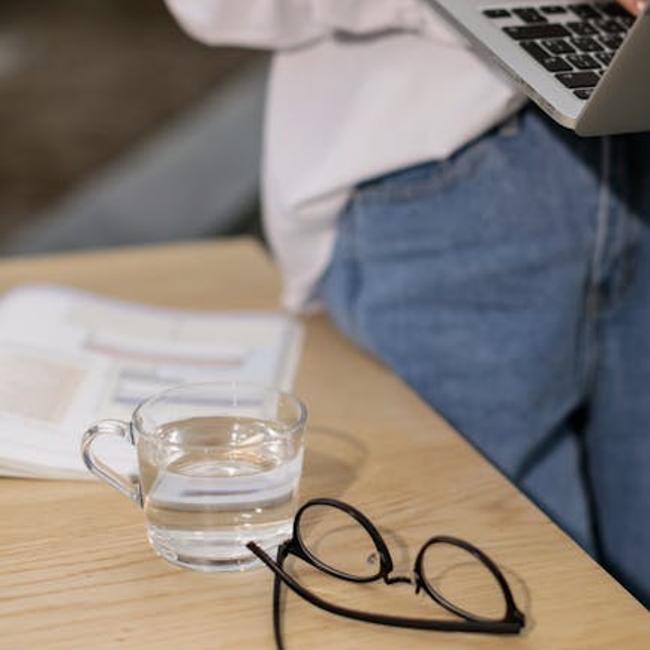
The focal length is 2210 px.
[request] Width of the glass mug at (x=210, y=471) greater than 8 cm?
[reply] Yep.
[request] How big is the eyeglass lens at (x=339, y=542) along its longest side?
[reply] Roughly 5.4 cm at its longest.
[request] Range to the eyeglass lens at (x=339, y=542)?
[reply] I'd estimate 116.3 cm.
